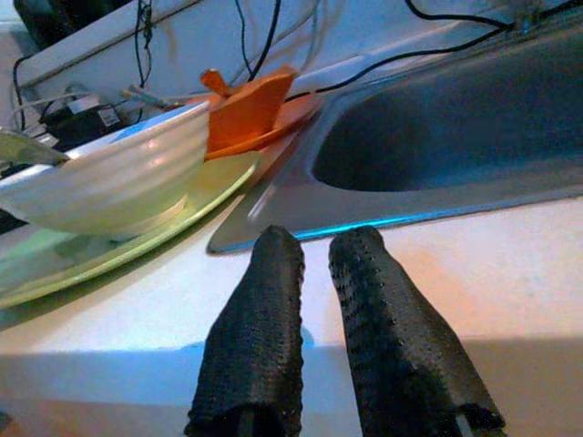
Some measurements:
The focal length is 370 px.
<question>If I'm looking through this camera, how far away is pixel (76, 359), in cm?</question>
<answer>16.9</answer>
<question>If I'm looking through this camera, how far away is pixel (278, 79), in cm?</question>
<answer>37.7</answer>
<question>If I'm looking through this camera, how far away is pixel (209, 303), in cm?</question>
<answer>16.7</answer>
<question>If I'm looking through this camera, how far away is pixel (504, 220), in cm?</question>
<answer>14.5</answer>
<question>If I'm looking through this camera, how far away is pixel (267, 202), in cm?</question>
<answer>24.5</answer>
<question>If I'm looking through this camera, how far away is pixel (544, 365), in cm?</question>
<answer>10.2</answer>
